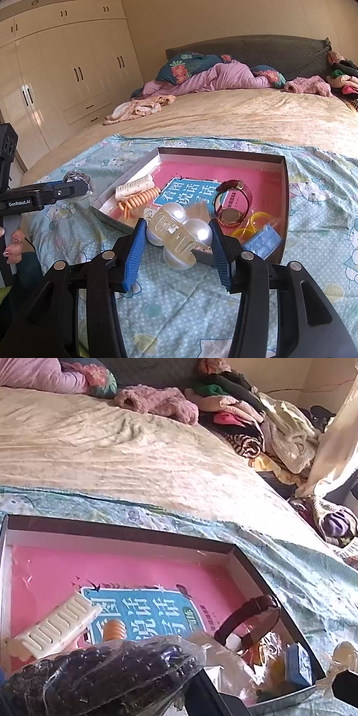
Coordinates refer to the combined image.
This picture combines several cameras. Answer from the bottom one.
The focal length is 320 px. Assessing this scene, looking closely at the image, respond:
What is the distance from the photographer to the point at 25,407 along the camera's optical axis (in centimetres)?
89.0

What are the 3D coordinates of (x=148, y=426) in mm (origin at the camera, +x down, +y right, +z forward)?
(-419, -95, 1148)

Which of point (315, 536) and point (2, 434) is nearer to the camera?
point (2, 434)

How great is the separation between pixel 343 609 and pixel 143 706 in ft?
1.838

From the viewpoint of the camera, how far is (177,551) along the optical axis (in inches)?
15.86

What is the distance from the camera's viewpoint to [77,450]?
63.1 cm

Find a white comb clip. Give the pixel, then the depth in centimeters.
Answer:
(55, 625), 19.6 centimeters

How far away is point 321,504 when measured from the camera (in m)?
1.710

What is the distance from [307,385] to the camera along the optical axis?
2313 mm

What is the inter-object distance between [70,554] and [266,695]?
254 mm

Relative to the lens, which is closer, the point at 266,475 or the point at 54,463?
the point at 54,463

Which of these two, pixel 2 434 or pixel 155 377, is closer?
pixel 2 434

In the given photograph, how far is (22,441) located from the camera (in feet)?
1.925

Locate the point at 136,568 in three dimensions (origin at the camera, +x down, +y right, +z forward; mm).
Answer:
(36, -49, 357)

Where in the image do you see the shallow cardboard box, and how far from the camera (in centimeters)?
(122, 532), 36.0 centimeters

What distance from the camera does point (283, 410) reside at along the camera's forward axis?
74.57 inches

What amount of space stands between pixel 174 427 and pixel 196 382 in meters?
0.876

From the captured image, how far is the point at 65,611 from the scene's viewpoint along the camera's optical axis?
210mm

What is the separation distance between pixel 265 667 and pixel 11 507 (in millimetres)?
353
